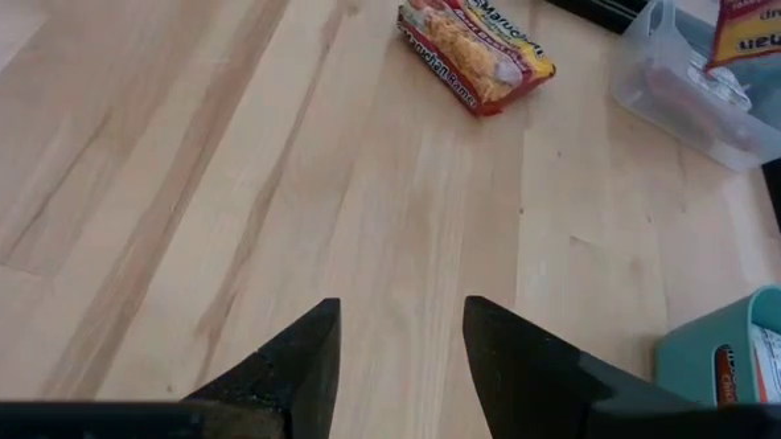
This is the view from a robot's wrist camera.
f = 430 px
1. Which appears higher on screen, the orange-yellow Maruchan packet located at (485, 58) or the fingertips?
the orange-yellow Maruchan packet located at (485, 58)
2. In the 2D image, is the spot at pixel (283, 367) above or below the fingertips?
below
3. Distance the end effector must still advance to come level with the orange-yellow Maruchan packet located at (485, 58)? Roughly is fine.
roughly 0.28 m
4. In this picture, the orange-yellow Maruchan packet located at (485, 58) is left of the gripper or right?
right
